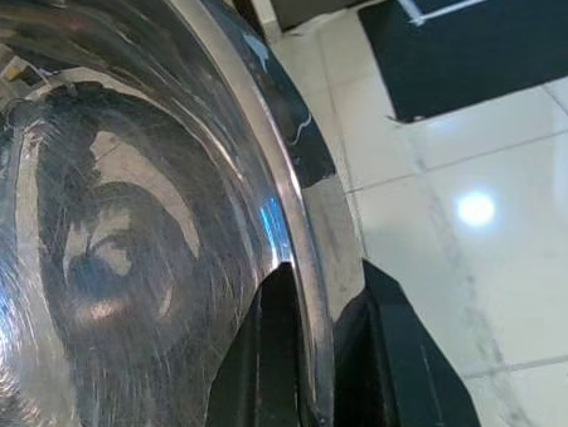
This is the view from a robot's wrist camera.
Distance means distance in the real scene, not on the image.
- d(the spot at (393,295), the spot at (30,282)): 0.104 metres
- the spot at (52,398) depth: 0.135 metres
- the spot at (153,402) / the spot at (27,130) distance: 0.080 metres
- more distant: the spot at (393,295) or the spot at (27,130): the spot at (27,130)
- the spot at (63,116) z distance from camera: 0.132 metres
- camera-to-spot at (24,137) distance: 0.138 metres
